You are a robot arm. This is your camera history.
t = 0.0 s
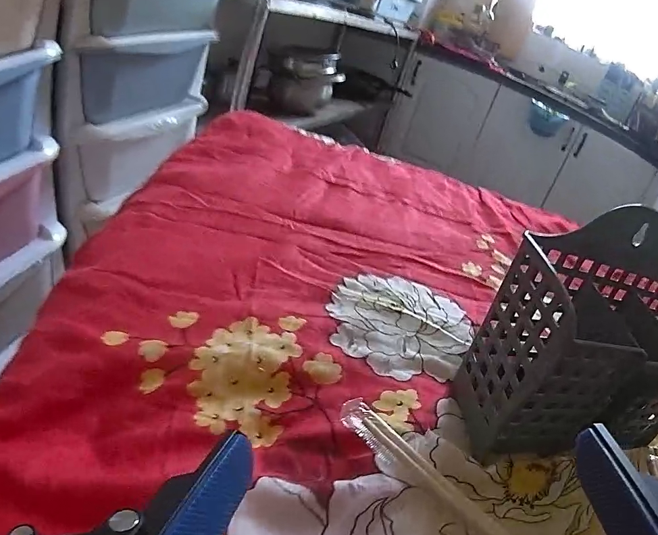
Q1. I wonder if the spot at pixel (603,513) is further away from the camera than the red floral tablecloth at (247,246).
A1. No

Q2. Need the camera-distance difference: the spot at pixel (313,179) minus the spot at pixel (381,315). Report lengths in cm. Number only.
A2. 17.3

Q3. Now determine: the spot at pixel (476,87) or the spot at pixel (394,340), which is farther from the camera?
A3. spot at pixel (476,87)

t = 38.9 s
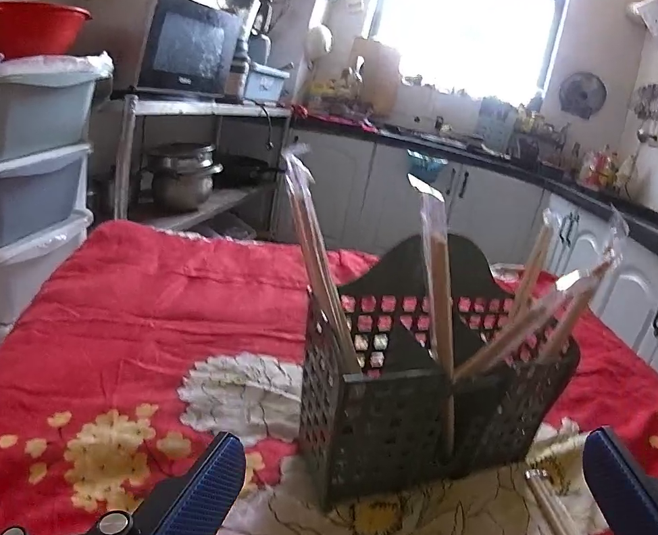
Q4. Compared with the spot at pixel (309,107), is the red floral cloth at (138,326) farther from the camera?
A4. No

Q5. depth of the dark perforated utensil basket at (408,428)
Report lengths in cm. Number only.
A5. 22.0

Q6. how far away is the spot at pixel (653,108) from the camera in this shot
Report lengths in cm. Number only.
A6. 163.3

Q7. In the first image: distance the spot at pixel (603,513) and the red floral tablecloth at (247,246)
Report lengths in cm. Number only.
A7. 30.7

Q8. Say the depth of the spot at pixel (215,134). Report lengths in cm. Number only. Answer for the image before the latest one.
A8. 51.1

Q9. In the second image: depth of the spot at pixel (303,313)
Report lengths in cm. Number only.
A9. 45.0

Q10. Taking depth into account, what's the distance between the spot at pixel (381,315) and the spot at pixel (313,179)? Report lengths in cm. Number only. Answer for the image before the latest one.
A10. 22.7

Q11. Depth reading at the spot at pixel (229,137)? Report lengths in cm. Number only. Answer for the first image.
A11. 51.4

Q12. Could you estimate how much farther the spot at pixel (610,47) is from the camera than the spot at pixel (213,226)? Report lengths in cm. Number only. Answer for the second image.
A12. 28.3

